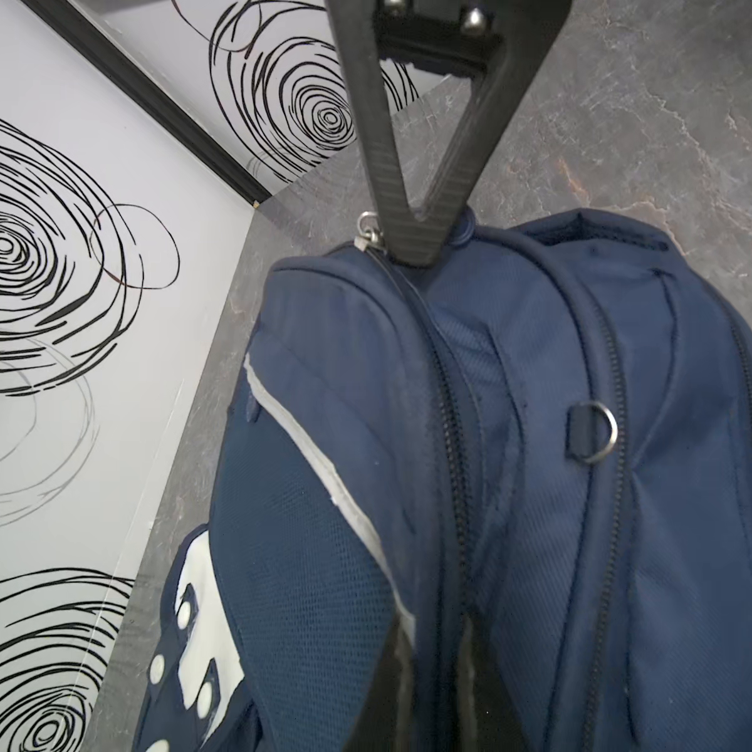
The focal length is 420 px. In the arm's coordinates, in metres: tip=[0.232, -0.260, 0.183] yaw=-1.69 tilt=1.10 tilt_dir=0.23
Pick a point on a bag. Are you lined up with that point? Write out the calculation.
Bag: at (555, 534)
Where the gripper would land, going straight down: (618, 636)
Gap right in the image ~ 0.026 m, after correcting for the viewing angle (in raw pixels, the point is left of the landing spot)
Gap up in the image ~ 0.018 m
Image right, in the arm's axes = (cos(yaw), sin(yaw)) = (cos(-1.69), sin(-1.69)) = (-0.119, -0.993)
Image up, in the arm's axes = (-sin(yaw), cos(yaw)) = (0.993, -0.119)
Move = gap right * image right + gap up * image up = 0.026 * (-0.119, -0.993) + 0.018 * (0.993, -0.119) = (0.015, -0.028) m
Goal = tip + move = (0.232, -0.260) + (0.015, -0.028) = (0.247, -0.288) m
Length of the move = sqrt(0.015**2 + (-0.028)**2) = 0.032 m
Lined up (within 0.02 m)? 0.032 >= 0.02, so no
